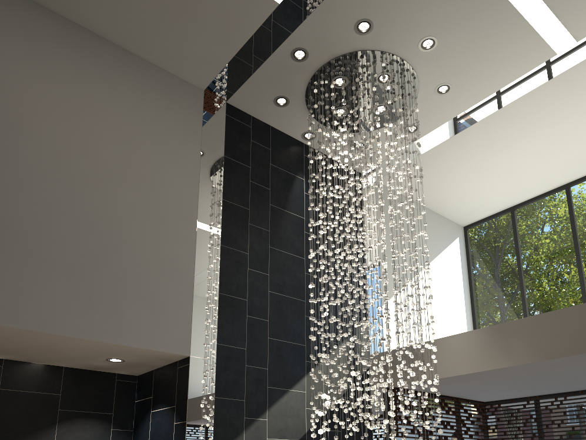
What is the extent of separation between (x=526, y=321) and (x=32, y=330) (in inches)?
190

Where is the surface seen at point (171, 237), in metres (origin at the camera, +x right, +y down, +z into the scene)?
(-1.23, 0.18, 5.27)

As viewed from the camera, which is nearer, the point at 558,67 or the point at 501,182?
the point at 558,67

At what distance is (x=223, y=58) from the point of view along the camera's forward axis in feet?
19.5

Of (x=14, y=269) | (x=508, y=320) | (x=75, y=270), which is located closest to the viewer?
(x=14, y=269)

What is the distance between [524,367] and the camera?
211 inches

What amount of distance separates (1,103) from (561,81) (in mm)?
5750

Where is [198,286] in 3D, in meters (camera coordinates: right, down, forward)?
(-0.97, 0.68, 5.24)

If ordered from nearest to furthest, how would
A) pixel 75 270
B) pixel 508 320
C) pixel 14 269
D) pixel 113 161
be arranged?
pixel 14 269 → pixel 75 270 → pixel 113 161 → pixel 508 320

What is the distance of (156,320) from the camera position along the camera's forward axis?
478cm

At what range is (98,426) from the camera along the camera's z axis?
5.21 metres

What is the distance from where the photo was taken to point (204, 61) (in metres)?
5.98

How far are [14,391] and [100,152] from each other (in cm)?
253

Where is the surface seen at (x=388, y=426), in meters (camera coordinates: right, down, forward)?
(1.25, 2.66, 6.22)

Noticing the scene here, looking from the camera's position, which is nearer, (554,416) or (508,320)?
(554,416)

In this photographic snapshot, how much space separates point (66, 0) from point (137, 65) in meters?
0.82

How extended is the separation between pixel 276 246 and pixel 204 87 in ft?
6.43

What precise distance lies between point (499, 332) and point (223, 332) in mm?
3052

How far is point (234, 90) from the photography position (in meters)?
6.34

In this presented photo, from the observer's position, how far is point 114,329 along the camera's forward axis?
14.7 feet

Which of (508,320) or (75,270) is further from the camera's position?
(508,320)

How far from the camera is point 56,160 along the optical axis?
190 inches

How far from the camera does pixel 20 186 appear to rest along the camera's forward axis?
450 cm
